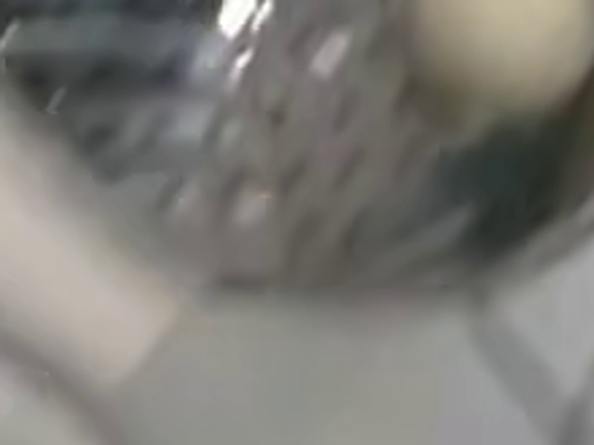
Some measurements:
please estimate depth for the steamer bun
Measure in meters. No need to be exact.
0.34 metres
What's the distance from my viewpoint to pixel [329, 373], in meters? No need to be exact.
0.51 metres
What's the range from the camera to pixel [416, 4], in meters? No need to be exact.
0.35 metres
